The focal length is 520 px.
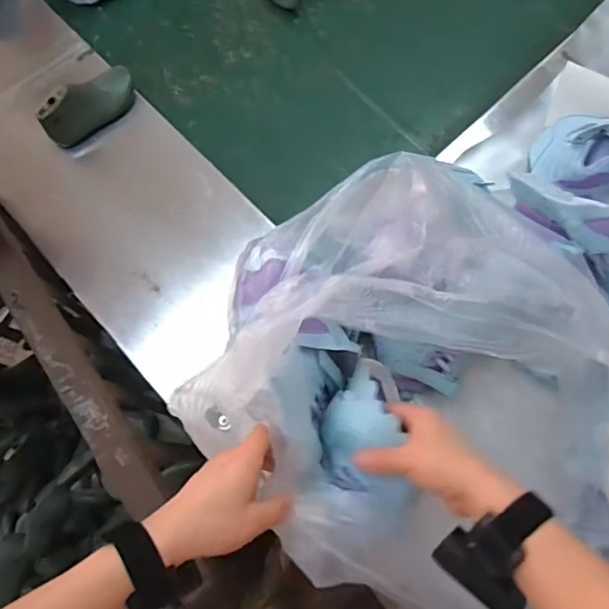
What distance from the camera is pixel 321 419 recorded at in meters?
0.51

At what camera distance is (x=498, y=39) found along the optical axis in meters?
0.77

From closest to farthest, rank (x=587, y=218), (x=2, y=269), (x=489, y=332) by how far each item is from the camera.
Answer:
(x=489, y=332)
(x=587, y=218)
(x=2, y=269)

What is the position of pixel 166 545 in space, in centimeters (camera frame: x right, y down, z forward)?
(-9.3, 16.2, 35.6)

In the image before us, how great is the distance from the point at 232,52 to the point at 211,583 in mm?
718

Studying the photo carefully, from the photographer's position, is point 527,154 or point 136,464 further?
point 527,154

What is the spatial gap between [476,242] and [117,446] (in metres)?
0.40

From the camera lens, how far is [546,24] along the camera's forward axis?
0.77m

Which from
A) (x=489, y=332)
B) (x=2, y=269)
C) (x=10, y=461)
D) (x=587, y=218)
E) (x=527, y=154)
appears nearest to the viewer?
(x=489, y=332)

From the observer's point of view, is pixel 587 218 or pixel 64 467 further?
pixel 64 467

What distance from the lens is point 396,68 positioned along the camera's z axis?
76.6cm

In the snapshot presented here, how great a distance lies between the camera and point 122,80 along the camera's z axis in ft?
2.32

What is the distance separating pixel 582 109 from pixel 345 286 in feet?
1.70

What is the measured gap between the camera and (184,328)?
2.175 feet

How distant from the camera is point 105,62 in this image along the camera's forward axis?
0.78 meters

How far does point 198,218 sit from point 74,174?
0.21 meters

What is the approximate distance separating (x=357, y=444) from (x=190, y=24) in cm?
71.4

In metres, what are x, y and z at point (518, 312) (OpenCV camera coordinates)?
(0.144, 0.005, 0.350)

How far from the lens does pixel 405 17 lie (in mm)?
787

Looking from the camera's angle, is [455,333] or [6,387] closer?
[455,333]

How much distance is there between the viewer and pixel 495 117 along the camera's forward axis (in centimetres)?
72.2

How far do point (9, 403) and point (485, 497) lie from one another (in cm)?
95.6

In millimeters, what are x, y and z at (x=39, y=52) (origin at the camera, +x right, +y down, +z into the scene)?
(-447, -426, 858)
